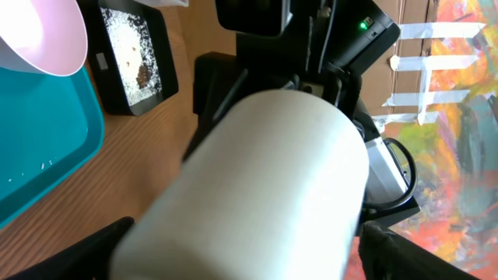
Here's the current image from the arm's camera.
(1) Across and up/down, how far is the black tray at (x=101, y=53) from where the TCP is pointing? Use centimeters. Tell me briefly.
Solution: 21.7 cm left and 2.6 cm up.
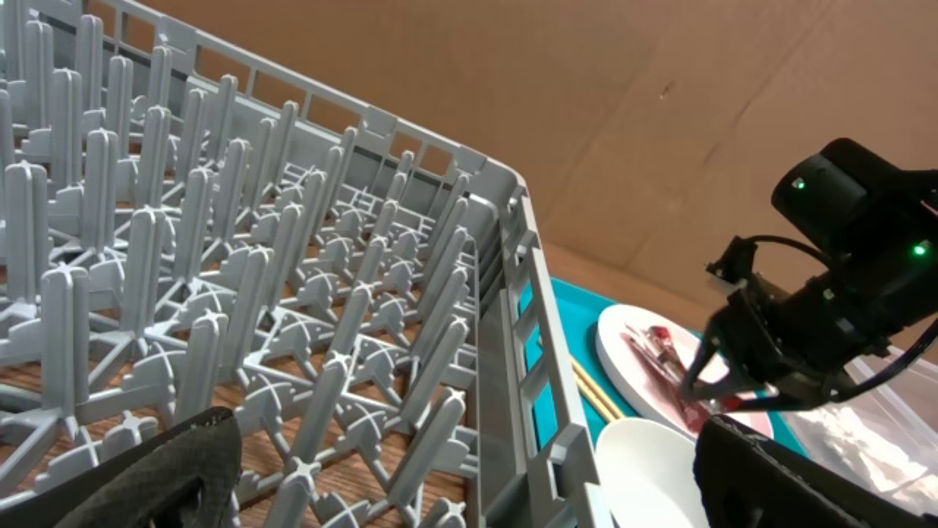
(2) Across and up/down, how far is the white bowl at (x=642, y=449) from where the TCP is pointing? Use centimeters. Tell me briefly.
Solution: 11.8 cm right and 18.5 cm down.
